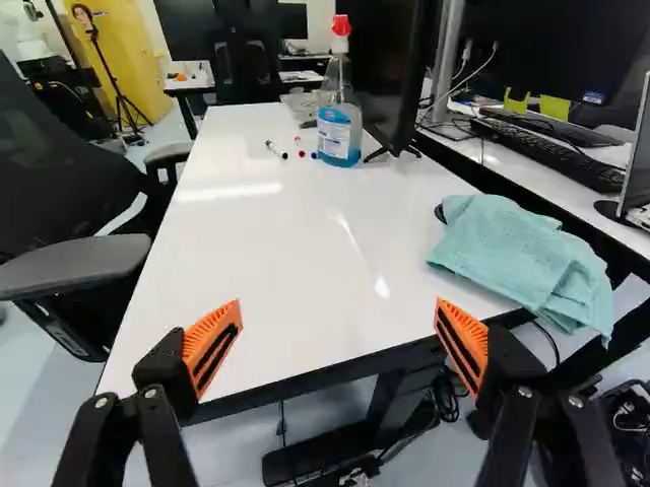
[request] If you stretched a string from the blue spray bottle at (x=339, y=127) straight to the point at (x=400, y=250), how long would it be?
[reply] The distance is about 32.6 cm.
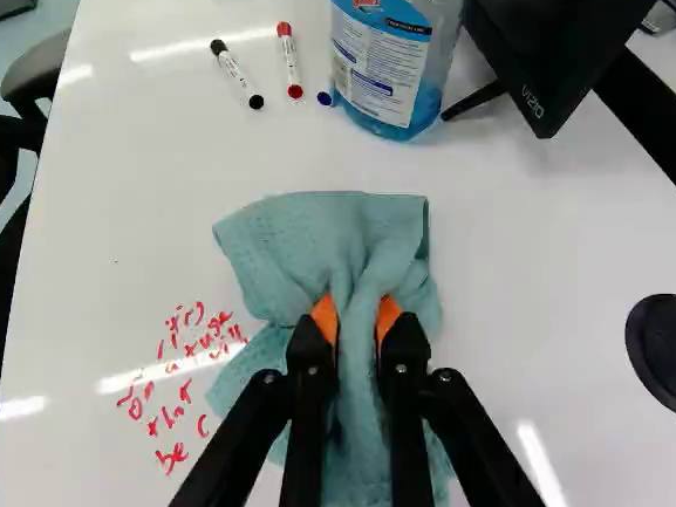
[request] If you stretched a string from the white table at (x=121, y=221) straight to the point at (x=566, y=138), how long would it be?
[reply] The distance is about 43.6 cm.
